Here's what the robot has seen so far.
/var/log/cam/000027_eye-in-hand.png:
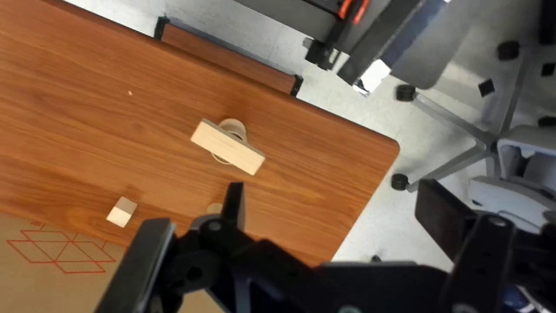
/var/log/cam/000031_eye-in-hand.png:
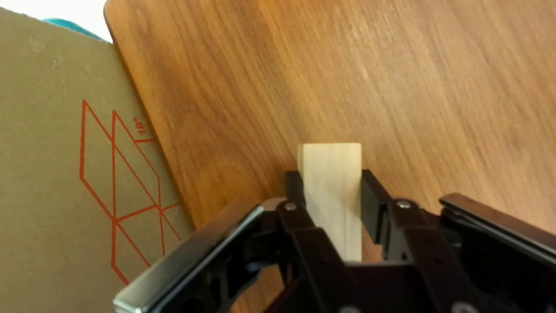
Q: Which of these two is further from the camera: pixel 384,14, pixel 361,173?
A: pixel 384,14
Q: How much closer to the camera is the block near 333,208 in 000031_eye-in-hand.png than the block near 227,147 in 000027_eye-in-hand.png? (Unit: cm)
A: 26.0
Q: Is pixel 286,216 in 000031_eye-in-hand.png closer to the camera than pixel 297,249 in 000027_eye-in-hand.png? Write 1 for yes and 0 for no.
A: 1
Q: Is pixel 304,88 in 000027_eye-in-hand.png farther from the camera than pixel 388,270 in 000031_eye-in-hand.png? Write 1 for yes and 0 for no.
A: 1
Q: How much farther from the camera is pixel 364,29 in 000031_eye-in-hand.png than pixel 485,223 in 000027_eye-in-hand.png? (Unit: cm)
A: 10.0
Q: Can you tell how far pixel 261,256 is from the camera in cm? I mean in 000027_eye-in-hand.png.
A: 9.1
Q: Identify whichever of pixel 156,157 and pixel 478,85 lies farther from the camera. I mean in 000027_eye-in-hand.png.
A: pixel 478,85
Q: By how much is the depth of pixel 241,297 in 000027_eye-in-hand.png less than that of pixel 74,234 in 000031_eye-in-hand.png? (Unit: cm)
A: 5.2
